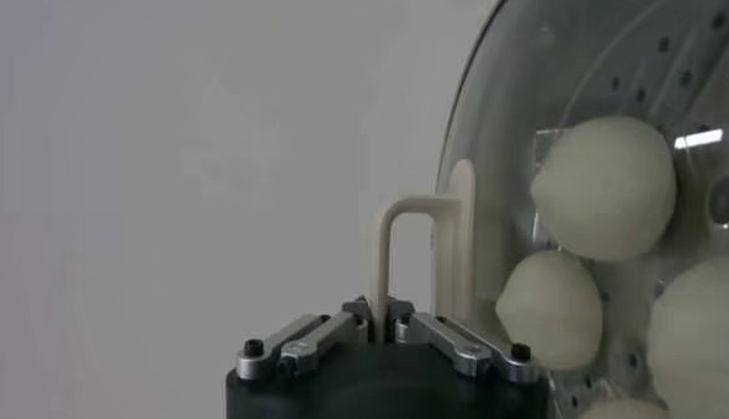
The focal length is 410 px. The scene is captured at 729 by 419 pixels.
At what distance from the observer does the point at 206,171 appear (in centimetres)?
49.6

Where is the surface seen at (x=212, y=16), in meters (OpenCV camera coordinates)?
(-0.192, -0.242, 0.502)

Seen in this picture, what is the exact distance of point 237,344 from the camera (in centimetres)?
48.8

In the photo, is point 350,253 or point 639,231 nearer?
point 639,231

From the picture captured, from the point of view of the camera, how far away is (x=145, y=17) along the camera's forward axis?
494 mm

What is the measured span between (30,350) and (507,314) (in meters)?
0.534

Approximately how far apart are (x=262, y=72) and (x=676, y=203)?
0.448m

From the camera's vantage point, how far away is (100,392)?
47.2cm

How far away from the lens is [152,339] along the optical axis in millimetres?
480

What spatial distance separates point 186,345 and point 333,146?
0.299m

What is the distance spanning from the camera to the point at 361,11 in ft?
1.701

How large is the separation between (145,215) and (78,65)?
20.1 cm

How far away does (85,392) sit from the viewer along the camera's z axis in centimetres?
47.1

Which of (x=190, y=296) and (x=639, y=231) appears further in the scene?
(x=190, y=296)

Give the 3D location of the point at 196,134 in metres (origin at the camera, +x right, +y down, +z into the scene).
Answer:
(-0.208, -0.092, 0.496)

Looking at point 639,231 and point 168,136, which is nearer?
point 639,231

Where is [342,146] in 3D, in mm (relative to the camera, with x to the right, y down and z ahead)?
(-27, -79, 508)

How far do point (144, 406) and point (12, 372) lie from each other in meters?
0.155

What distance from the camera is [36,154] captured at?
1.564ft

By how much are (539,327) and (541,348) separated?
0.044ft

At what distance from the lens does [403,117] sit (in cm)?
51.5
